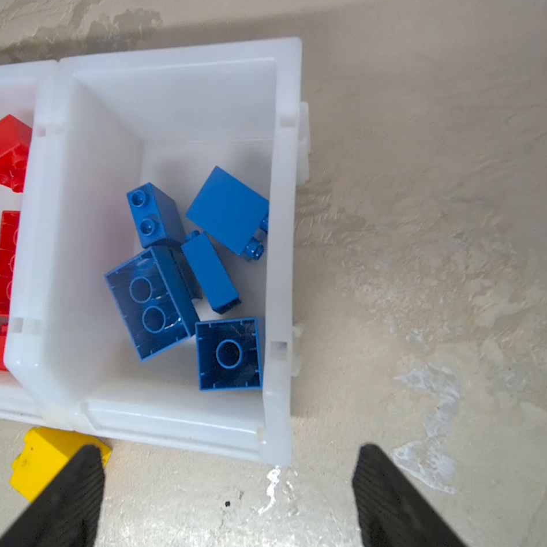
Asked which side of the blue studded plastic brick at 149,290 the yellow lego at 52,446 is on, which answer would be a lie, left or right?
right
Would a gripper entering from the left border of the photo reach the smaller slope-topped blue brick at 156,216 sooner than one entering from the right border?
yes
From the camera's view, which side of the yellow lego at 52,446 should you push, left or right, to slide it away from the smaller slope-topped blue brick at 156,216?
right
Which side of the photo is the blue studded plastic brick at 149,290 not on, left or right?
right
